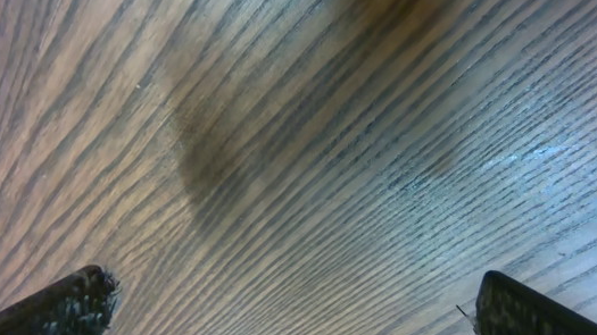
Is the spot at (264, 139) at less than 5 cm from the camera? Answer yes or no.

no

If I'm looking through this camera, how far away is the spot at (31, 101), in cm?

12.8 cm

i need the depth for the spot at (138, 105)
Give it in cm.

12.2 cm

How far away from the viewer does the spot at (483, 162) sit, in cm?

11.2 cm

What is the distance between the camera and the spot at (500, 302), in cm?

8.7 cm

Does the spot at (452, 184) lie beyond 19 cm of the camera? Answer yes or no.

no

